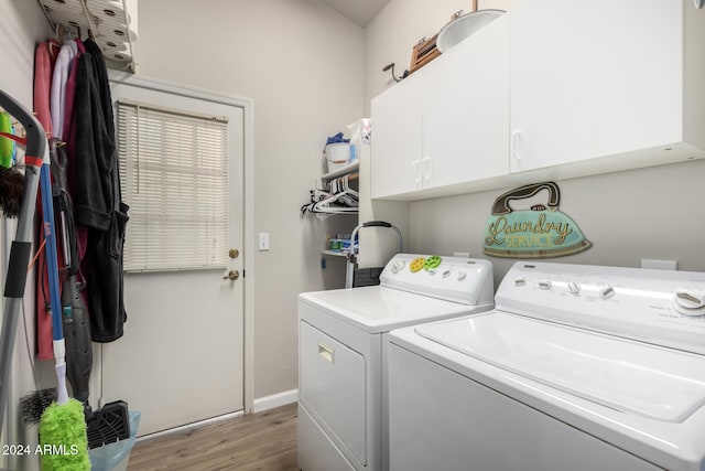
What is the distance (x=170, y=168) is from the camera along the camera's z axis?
202 cm

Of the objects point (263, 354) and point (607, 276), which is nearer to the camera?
point (607, 276)

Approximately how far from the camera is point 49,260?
98 centimetres

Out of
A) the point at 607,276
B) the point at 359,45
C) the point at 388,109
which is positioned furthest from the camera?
the point at 359,45

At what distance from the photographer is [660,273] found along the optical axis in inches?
37.8

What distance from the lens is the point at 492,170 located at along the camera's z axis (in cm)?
129

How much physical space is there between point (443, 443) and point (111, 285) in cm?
164

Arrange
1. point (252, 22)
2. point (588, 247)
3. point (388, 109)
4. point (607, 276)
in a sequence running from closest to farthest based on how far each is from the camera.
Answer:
1. point (607, 276)
2. point (588, 247)
3. point (388, 109)
4. point (252, 22)

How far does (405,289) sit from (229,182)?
1.41m

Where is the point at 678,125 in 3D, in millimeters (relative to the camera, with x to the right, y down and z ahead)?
(847, -287, 820)

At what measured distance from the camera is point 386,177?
189 cm

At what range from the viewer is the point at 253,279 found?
226 centimetres

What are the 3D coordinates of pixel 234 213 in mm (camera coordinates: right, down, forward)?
(-831, -155, 2213)

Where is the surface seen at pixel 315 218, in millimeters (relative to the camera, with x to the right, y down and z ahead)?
(-294, -132, 2510)

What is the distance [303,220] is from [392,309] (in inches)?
52.4

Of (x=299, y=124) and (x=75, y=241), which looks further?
(x=299, y=124)

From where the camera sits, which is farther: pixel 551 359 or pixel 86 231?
pixel 86 231

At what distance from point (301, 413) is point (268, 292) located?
941mm

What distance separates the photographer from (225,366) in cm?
218

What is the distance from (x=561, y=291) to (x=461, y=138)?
74 cm

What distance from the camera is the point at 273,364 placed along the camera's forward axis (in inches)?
92.1

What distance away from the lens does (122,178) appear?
1892mm

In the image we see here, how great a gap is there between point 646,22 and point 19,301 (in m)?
1.79
